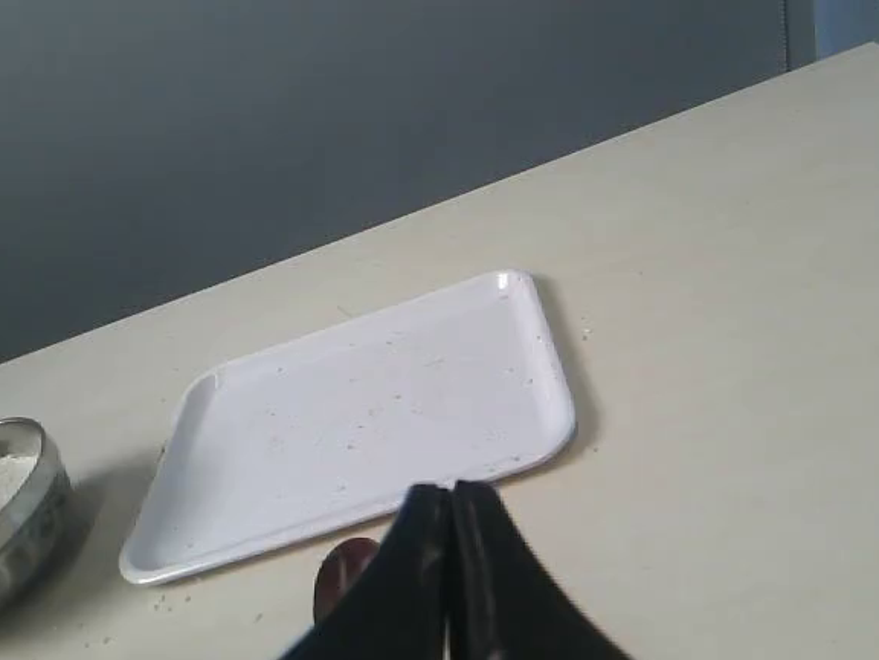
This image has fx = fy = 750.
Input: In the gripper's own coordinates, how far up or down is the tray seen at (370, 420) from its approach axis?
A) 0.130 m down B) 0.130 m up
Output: A) 0.130 m down
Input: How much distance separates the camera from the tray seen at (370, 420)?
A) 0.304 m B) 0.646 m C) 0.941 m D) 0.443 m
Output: D) 0.443 m
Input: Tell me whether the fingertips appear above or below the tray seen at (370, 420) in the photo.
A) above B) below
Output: B) below
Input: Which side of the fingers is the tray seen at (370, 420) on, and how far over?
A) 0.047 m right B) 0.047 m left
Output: B) 0.047 m left
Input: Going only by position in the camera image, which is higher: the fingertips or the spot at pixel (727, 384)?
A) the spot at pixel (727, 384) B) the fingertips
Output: A) the spot at pixel (727, 384)
